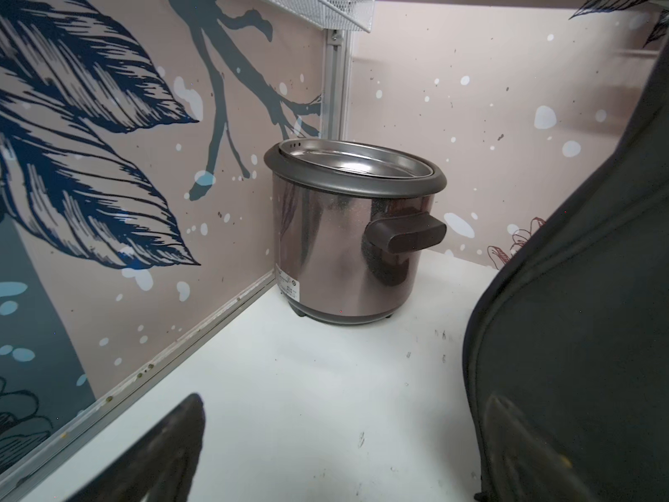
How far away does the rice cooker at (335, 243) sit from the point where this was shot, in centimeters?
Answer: 27.2 centimeters
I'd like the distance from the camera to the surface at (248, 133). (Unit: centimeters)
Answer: 39.0 centimeters
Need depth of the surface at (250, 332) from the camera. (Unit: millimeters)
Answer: 330 millimeters
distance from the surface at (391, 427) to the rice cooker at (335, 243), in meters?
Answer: 0.161 meters
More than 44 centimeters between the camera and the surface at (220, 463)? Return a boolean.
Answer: false
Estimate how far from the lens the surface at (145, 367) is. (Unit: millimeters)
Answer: 335 millimeters
